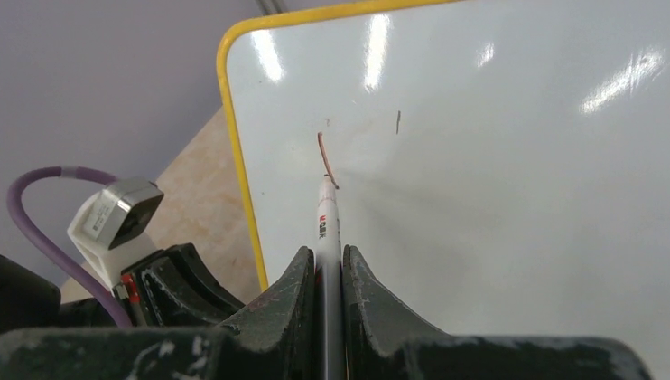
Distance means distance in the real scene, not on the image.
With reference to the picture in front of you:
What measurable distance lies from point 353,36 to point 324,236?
0.344 feet

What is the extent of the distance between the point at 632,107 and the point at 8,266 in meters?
0.366

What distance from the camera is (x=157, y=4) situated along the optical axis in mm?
549

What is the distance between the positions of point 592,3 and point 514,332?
6.54 inches

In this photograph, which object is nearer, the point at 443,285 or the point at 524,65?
the point at 524,65

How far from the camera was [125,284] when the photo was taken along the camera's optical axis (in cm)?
26.1

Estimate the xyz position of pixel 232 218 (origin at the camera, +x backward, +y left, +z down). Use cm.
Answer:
(-47.5, 12.4, 3.5)

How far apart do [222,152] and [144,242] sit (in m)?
0.270

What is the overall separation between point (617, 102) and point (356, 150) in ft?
0.394

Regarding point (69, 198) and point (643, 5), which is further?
point (69, 198)

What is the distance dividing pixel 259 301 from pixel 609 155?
16.5cm

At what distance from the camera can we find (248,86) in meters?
0.223

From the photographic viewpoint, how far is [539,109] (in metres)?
0.173

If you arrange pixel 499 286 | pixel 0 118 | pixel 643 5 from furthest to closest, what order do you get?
pixel 0 118, pixel 499 286, pixel 643 5

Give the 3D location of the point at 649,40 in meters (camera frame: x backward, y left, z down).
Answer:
(-0.151, -0.124, -0.059)

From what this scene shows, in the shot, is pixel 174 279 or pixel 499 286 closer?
pixel 499 286

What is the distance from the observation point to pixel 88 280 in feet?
0.703

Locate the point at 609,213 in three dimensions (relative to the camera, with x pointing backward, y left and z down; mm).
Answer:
(-177, -128, 11)

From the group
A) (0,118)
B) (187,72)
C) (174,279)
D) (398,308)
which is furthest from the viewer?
(187,72)

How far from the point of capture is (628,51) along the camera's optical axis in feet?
0.507

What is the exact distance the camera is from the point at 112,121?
0.554m

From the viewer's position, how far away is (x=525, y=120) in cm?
17.7

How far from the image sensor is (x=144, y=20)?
0.543m
